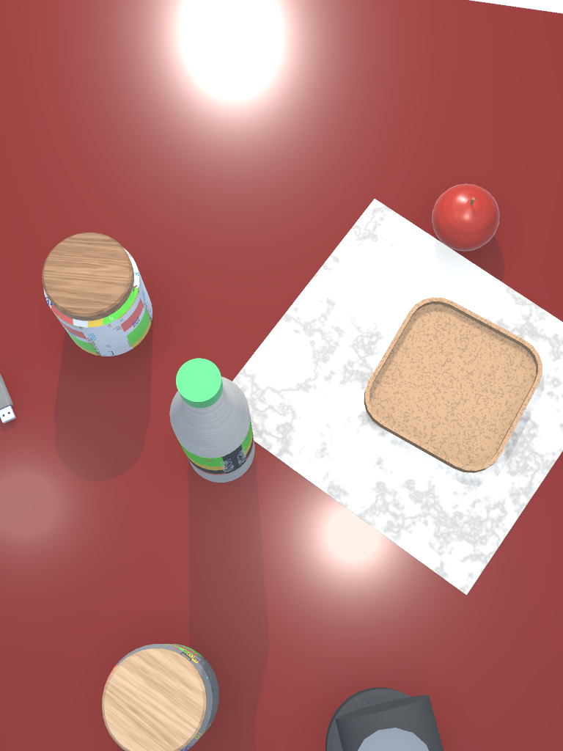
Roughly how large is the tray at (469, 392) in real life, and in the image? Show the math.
True size ≈ 13.2 cm
Edge pixels: (388, 347), (518, 420)
Size in the image = √((518 − 388)² + (420 − 347)²) = 149 px
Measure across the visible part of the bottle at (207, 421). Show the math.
True size ≈ 5.8 cm
Edge pixels: (177, 437), (247, 402)
Size in the image = √((247 − 177)² + (437 − 402)²) = 78 px
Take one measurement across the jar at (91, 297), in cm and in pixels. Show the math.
True size ≈ 7.9 cm
Edge pixels: (58, 320), (137, 267)
Size in the image = √((137 − 58)² + (320 − 267)²) = 95 px
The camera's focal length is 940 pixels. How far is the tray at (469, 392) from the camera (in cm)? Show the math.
Distance = focal length × true size / size in the image = 940 × 13.2 / 149 = 83.3 cm
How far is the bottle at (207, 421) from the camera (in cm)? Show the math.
Distance = focal length × true size / size in the image = 940 × 5.8 / 78 = 69.9 cm
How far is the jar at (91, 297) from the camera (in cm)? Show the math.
Distance = focal length × true size / size in the image = 940 × 7.9 / 95 = 78.2 cm
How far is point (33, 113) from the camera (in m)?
0.939
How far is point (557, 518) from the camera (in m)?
0.827
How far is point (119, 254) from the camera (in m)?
0.780
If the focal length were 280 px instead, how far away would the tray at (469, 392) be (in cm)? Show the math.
Distance = focal length × true size / size in the image = 280 × 13.2 / 149 = 24.8 cm
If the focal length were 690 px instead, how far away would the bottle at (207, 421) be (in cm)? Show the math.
Distance = focal length × true size / size in the image = 690 × 5.8 / 78 = 51.3 cm
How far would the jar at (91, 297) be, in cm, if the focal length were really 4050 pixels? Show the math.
Distance = focal length × true size / size in the image = 4050 × 7.9 / 95 = 336.8 cm
